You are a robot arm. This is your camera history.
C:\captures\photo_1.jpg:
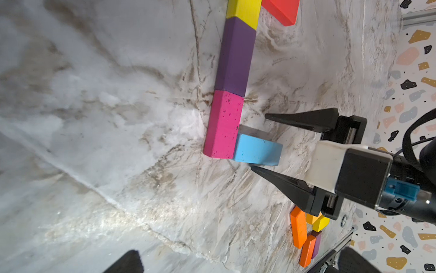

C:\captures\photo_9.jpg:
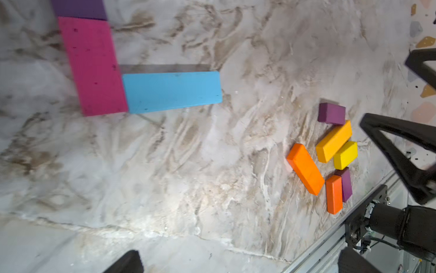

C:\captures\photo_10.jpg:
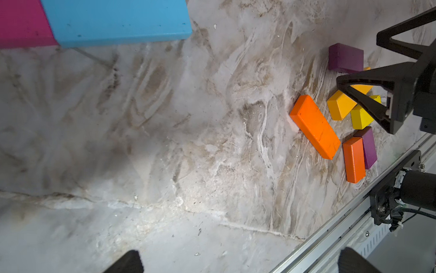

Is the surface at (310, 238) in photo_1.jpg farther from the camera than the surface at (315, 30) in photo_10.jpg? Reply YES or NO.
YES

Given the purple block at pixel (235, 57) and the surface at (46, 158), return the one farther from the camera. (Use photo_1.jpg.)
the purple block at pixel (235, 57)

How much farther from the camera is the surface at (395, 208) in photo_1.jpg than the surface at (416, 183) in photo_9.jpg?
38 mm

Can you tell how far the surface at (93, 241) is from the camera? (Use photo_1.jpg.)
about 153 mm

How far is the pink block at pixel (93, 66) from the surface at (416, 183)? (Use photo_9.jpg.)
about 258 mm

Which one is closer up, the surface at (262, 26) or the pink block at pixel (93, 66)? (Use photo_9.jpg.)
the pink block at pixel (93, 66)

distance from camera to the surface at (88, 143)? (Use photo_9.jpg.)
about 167 mm

